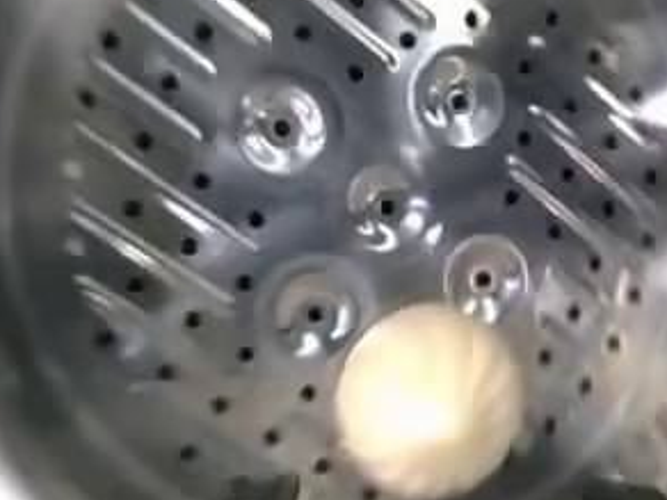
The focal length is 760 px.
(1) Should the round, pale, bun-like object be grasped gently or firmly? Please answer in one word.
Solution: Gently
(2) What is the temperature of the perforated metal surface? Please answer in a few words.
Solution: Cannot be determined from the photo.
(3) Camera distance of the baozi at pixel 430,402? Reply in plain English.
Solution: Somewhere near 27.2 cm.
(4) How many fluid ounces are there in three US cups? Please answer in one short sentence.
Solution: There are 24 US fluid ounces in three US cups.
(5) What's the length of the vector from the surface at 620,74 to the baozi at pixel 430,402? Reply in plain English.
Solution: The distance is about 16.6 cm.
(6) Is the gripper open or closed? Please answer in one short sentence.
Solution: The gripper's fingers are not clearly visible, so its state cannot be determined.
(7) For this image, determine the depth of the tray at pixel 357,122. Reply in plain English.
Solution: Looks like 30.6 cm.
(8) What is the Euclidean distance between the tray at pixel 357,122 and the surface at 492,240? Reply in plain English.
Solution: Approximately 7.4 cm.
